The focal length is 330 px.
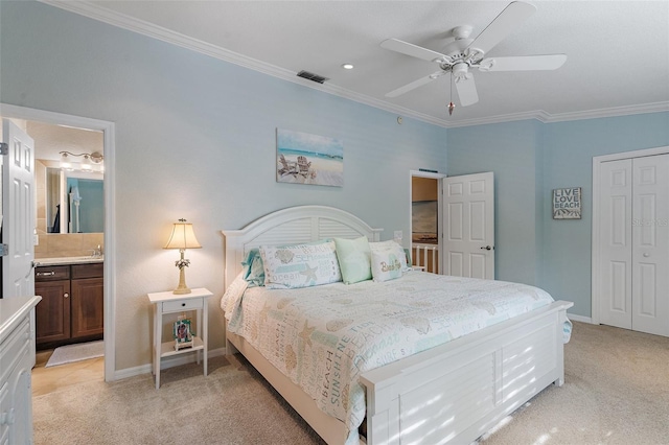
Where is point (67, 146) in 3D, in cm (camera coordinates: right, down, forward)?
(-312, -89, 389)

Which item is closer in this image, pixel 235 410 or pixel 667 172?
pixel 235 410

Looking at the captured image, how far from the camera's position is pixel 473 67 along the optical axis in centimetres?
247

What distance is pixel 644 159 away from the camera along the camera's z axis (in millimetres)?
3965

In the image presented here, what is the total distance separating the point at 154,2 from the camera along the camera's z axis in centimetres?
239

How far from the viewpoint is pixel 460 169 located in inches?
201

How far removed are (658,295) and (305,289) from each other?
13.8 ft

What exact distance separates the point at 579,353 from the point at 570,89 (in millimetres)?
2798

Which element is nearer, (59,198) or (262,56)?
(262,56)

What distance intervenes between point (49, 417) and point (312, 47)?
3314 millimetres

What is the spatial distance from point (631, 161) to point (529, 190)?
1.13m

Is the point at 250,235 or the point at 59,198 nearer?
the point at 250,235

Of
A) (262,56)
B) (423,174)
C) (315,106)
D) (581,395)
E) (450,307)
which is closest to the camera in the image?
(450,307)

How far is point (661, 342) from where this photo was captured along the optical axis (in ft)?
11.8

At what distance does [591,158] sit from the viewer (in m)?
4.34

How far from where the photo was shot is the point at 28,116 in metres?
2.31

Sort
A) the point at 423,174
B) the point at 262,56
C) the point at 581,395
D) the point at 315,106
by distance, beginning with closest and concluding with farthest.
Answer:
the point at 581,395
the point at 262,56
the point at 315,106
the point at 423,174

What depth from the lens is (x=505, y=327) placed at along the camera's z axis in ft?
6.70

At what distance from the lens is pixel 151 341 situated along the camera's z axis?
2785 mm

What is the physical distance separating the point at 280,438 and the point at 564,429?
5.61 ft

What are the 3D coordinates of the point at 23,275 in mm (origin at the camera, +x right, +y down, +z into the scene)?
(-2440, 414, 2611)

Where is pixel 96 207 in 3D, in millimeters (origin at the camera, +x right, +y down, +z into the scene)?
(-2905, -185, 4066)

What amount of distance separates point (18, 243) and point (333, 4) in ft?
9.67
